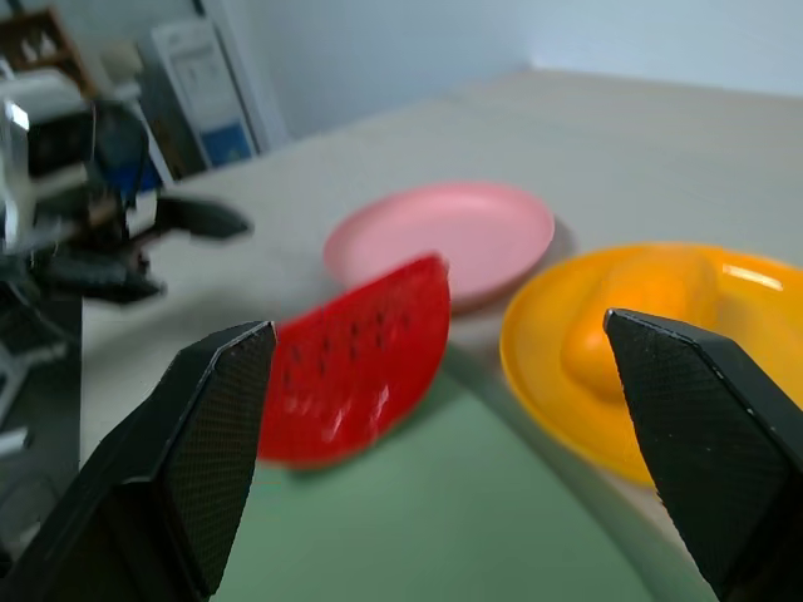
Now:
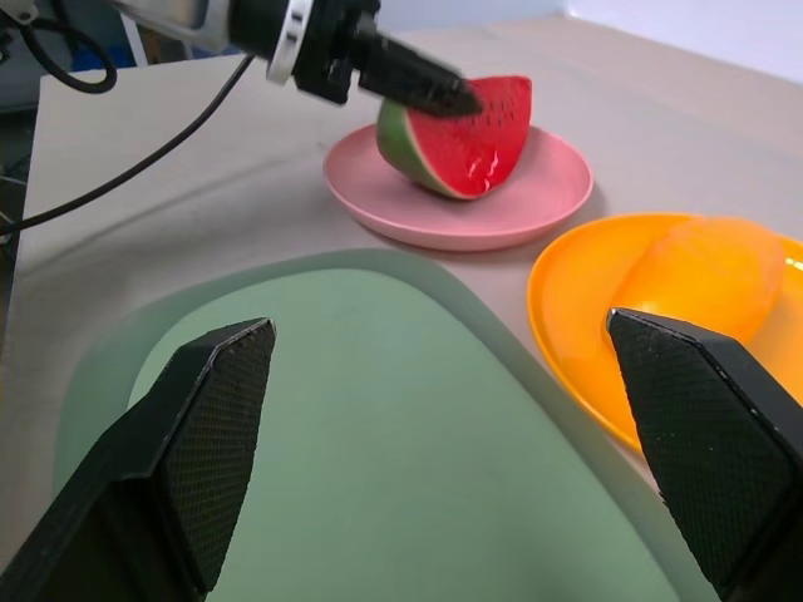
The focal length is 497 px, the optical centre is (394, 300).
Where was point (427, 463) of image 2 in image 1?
[426, 514]
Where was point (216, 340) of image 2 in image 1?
on the gripper
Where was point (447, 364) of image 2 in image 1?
[439, 419]
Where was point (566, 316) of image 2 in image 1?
[545, 356]
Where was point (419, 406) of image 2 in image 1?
[417, 463]
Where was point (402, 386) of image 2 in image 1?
[401, 447]
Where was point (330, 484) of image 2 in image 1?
[344, 545]
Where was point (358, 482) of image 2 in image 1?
[367, 540]
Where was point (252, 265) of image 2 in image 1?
hidden
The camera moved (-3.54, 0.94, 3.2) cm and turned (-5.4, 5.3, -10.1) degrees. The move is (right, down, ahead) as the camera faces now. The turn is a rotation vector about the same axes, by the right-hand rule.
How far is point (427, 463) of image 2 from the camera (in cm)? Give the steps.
Match in image 1: (426, 514)
Lens distortion: small
Without the rotation = (426, 514) rotated by (5.4, -5.3, 10.1) degrees = (347, 459)
Shift in x = 347 - 427 = -80 px
Pixels from centre = 347 - 394 = -47 px
Depth = (focal length * move right - pixels from centre * move ahead) / shift = (497 * (-3.54) - (-47) * 3.2) / (-80) = (-1759.38 - (-150.4)) / (-80) = -1608.98 / (-80) = 20.1 cm
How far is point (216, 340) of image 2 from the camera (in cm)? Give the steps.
Match in image 1: it moves with the camera, so can't triangulate
Estimated depth: about 8.1 cm
